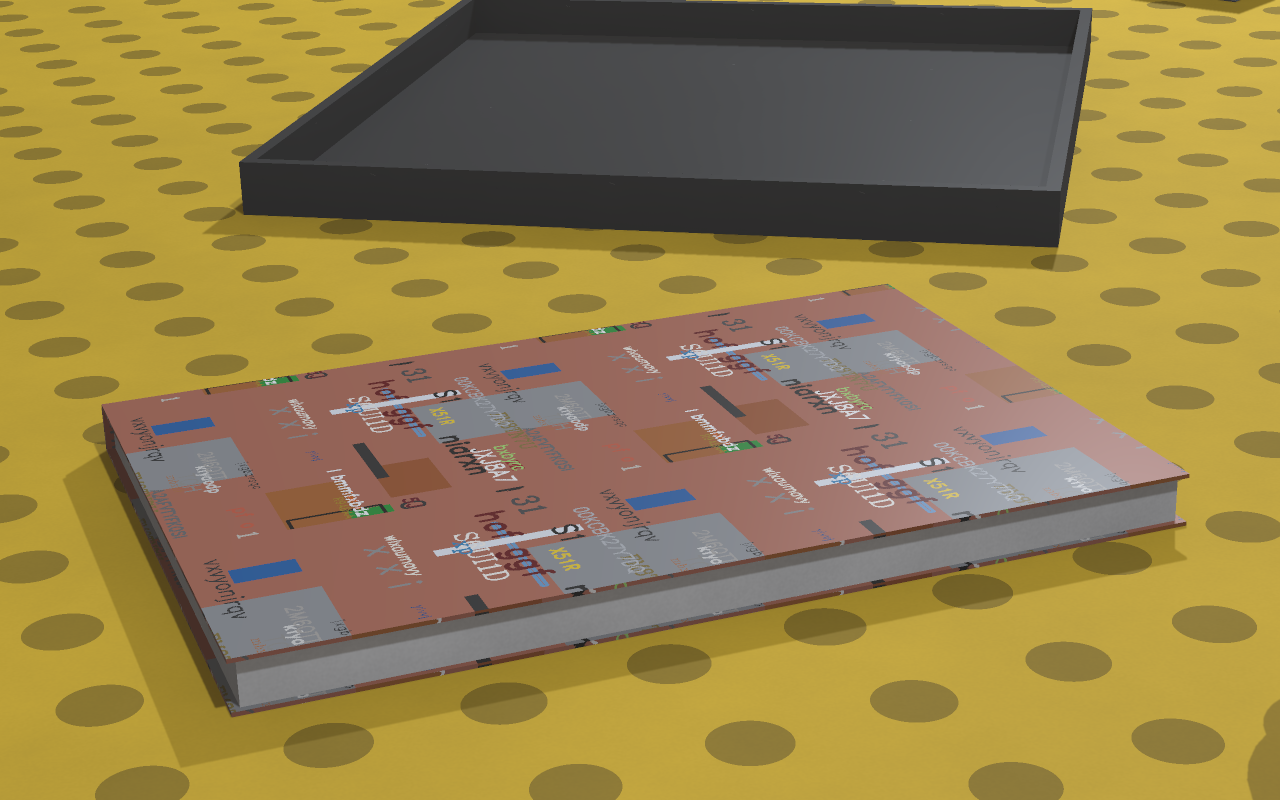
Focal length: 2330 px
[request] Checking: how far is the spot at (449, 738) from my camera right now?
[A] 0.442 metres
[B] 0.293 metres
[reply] [A] 0.442 metres
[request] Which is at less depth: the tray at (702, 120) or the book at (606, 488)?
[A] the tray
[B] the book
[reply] [B] the book
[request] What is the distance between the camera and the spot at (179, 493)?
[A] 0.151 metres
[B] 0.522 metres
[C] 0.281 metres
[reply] [B] 0.522 metres
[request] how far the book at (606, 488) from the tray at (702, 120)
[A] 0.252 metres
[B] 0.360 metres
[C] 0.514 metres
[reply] [B] 0.360 metres
